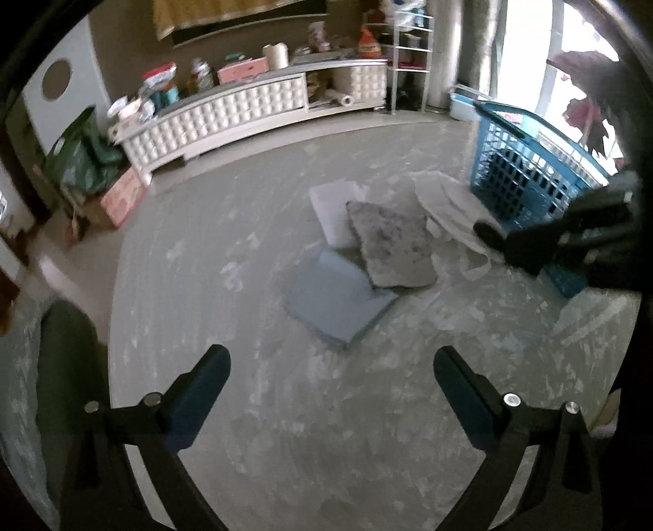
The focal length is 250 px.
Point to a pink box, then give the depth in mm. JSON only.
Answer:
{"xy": [123, 196], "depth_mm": 951}

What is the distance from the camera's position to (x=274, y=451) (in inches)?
5.97

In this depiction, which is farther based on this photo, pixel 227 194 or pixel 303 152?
pixel 303 152

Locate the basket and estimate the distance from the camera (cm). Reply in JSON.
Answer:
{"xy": [527, 172], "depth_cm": 18.9}

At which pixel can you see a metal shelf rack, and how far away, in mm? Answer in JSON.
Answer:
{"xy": [408, 66], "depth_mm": 1199}

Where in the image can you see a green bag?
[82, 163]

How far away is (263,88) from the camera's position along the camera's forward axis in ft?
3.539

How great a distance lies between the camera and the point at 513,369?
169 millimetres

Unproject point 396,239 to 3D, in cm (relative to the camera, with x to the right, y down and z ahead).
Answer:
(6.6, -3.2, 23.7)

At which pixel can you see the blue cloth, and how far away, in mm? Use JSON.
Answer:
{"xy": [339, 302], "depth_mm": 216}

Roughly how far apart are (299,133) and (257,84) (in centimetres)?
40.0

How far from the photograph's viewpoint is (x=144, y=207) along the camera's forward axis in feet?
1.095

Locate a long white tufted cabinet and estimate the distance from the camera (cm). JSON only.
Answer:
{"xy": [229, 114], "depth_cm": 111.5}

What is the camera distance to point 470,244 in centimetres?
22.8

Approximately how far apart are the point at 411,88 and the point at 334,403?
6.683ft

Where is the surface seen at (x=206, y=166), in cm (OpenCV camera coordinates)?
(-67.3, -57.9, 116.7)

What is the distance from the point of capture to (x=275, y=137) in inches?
50.51

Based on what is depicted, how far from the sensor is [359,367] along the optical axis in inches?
7.39

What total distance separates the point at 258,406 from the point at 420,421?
0.127m

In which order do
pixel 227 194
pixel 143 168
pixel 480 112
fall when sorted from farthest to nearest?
1. pixel 143 168
2. pixel 227 194
3. pixel 480 112

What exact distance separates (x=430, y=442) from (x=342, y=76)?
181.8 centimetres

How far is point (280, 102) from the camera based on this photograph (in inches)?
46.94

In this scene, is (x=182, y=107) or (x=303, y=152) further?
(x=182, y=107)
